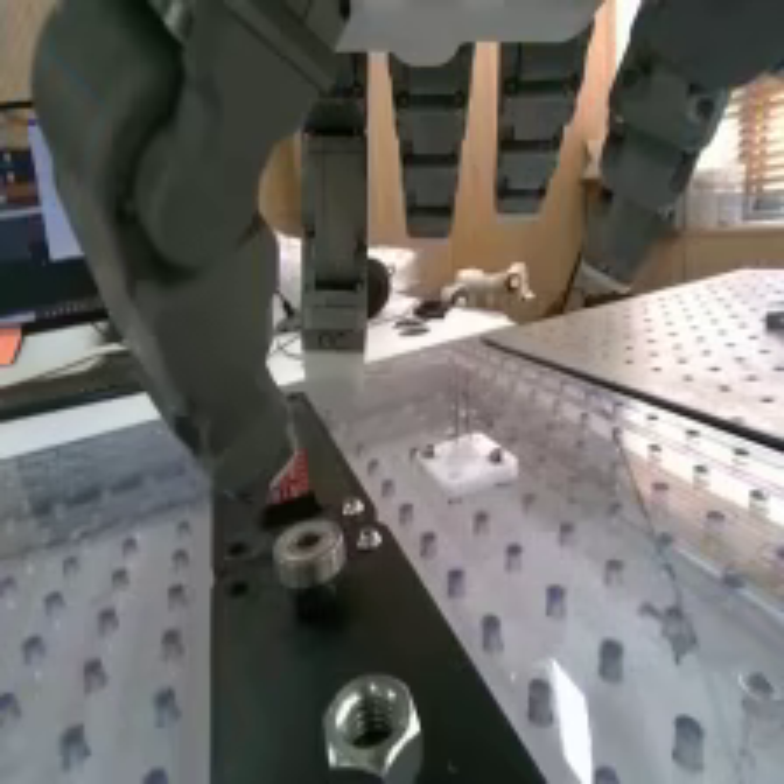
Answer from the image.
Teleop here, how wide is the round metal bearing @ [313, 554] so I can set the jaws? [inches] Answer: That'd be about 0.9 inches.
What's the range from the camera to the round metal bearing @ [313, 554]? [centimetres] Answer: Maybe 14.9 centimetres.
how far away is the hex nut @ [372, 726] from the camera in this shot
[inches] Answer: 3.9 inches from the camera.
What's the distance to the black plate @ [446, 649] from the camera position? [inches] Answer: Roughly 5.2 inches from the viewpoint.
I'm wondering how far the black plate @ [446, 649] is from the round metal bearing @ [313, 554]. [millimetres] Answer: Looks like 46 millimetres.
